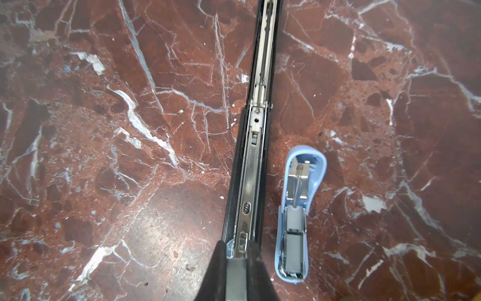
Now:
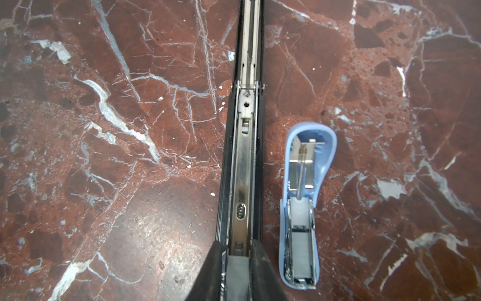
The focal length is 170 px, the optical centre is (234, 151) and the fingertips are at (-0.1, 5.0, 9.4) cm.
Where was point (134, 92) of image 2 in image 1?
[158, 104]
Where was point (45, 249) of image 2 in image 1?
[77, 233]
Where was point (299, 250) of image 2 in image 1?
[292, 249]
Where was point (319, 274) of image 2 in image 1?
[307, 271]
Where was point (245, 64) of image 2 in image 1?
[258, 85]
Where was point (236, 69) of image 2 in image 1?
[249, 89]
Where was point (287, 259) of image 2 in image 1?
[282, 256]
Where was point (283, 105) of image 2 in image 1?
[286, 125]
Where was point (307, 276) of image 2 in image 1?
[297, 271]
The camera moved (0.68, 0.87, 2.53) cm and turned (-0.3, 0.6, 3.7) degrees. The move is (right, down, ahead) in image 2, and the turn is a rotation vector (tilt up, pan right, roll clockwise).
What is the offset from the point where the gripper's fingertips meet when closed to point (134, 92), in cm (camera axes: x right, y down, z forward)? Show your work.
In image 1: (158, 104)
Lens distortion: small
Corrected for the turn = (158, 104) rotated by (0.3, -0.6, -3.7) degrees = (153, 108)
Shift in x = 153 - 134 = 19 px
Pixels from centre = 153 - 234 = -81 px
Depth = (focal length × move right - pixels from centre × move ahead) / shift = (170 × 0.68 - (-81) × 2.53) / 19 = (115.6 - (-204.93)) / 19 = 320.53 / 19 = 16.9 cm
Right of the camera ≈ -9.9 cm
Down from the camera ≈ -5.5 cm
From the fingertips = (right, down, depth) - fingertips = (-9.9, -5.5, 16.9) - (-0.1, 5.0, 9.4) = (-9.8, -10.5, 7.5) cm
Between the fingers? no
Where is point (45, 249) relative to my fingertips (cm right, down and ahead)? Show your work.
In image 1: (77, 233)
Lens distortion: small
Corrected for the turn = (77, 233) rotated by (0.3, -0.6, -3.7) degrees = (80, 243)
Shift in x = 80 - 45 = 35 px
Pixels from centre = 80 - 234 = -154 px
Depth = (focal length × move right - pixels from centre × move ahead) / shift = (170 × 0.68 - (-154) × 2.53) / 35 = (115.6 - (-389.62)) / 35 = 505.22 / 35 = 14.4 cm
Right of the camera ≈ -16.1 cm
Down from the camera ≈ 7.7 cm
From the fingertips = (right, down, depth) - fingertips = (-16.1, 7.7, 14.4) - (-0.1, 5.0, 9.4) = (-16.0, 2.7, 5.0) cm
Between the fingers? no
